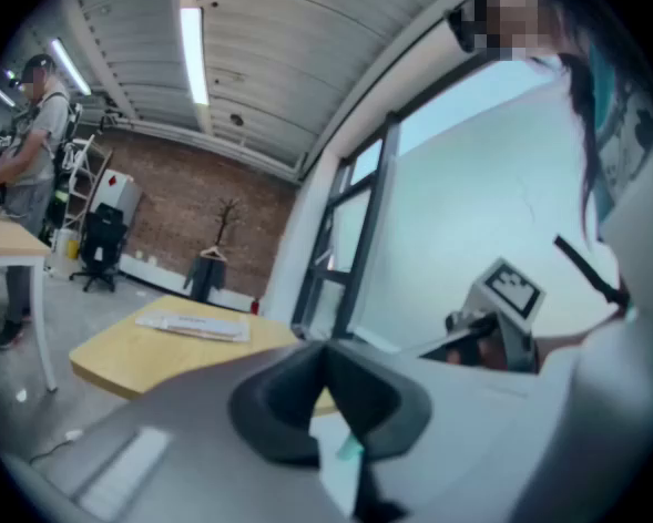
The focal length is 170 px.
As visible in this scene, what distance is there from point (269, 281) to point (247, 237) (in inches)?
32.66

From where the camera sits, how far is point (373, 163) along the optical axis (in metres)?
1.478

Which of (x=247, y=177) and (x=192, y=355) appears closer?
(x=192, y=355)

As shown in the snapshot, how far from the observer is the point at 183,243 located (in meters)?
2.156

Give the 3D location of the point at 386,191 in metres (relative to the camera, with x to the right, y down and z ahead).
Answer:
(0.421, -0.493, 1.081)

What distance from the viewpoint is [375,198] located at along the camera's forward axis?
1.063 metres

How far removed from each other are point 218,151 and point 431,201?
3.156 meters

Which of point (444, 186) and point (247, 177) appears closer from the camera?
point (444, 186)

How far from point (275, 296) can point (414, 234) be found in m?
1.435

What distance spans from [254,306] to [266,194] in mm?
1889

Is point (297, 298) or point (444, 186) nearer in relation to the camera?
point (444, 186)

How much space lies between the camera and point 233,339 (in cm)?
47.5

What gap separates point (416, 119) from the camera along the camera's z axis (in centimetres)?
101.1

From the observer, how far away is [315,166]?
2.177 meters

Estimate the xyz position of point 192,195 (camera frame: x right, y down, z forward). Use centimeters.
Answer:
(-219.7, -107.8, 217.7)

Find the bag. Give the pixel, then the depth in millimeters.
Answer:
[191, 326], 418 millimeters

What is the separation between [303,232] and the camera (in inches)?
72.11

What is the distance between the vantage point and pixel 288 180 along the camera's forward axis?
279.2cm
